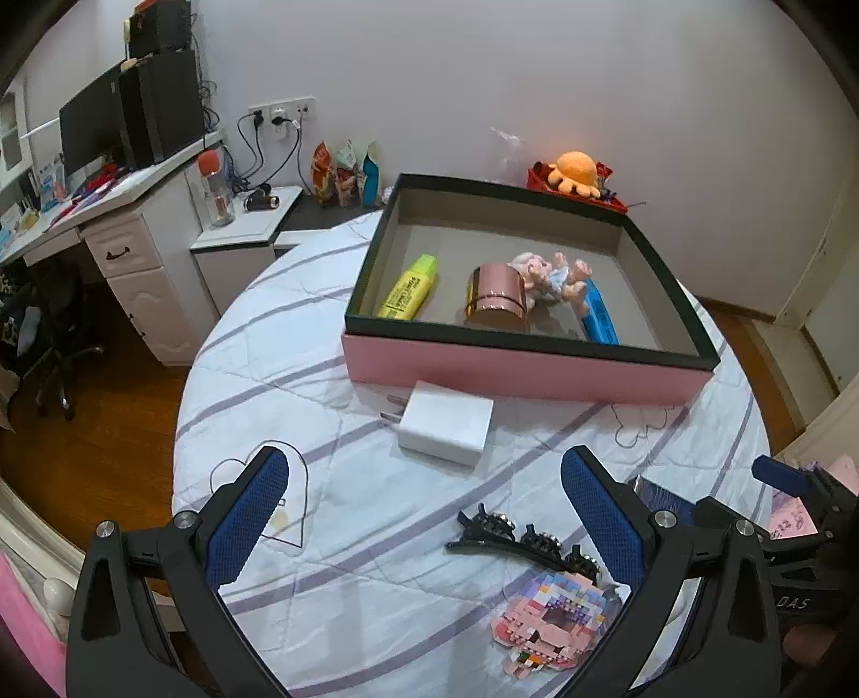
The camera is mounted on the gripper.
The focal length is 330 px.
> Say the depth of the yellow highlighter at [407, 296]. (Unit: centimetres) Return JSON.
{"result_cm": 25.6}
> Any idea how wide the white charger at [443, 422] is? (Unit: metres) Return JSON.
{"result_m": 0.050}
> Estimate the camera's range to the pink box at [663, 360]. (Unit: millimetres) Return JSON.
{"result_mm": 184}
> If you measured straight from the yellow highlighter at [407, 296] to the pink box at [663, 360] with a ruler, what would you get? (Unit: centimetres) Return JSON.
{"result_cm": 19.9}
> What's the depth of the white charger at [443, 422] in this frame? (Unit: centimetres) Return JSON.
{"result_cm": 18.6}
